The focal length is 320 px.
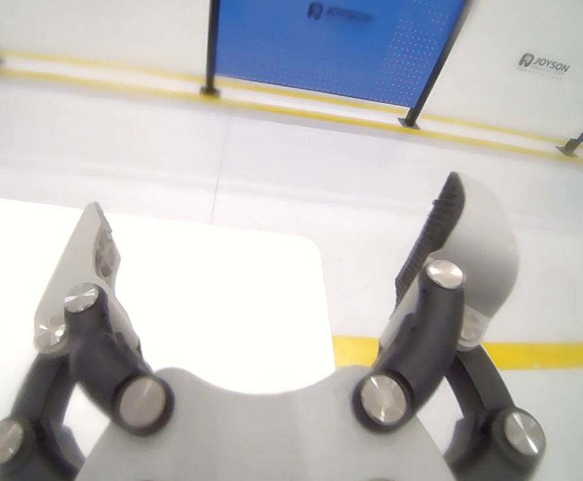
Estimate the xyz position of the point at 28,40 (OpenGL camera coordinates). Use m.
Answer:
(-1.641, 1.216, -1.644)

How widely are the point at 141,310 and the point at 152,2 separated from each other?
194.1 centimetres

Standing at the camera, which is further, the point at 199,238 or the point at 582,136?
the point at 582,136

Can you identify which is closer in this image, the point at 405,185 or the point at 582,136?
the point at 405,185

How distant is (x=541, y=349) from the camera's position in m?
1.220

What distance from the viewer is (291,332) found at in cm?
40.9

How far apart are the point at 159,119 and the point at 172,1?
68.8cm

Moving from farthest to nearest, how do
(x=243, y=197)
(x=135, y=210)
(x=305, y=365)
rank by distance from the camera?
(x=243, y=197)
(x=135, y=210)
(x=305, y=365)

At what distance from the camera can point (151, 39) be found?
5.593 feet

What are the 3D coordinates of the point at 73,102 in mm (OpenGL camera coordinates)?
(-1223, 757, -1587)

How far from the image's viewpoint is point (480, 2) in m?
1.675

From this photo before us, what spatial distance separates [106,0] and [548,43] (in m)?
2.800

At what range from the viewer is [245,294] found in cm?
42.6

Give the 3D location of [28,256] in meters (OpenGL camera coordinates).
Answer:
(-0.337, -0.023, -0.389)

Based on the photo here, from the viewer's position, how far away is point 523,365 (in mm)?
1164

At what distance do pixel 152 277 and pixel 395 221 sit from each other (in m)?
1.300

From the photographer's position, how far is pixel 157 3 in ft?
5.084

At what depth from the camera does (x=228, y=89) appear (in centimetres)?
197.5

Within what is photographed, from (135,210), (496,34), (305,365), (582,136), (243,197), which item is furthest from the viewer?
(582,136)

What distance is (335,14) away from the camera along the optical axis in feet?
5.482

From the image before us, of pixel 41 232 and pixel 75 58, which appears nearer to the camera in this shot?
pixel 41 232

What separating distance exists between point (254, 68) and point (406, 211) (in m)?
1.290

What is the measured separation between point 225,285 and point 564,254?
185.0cm
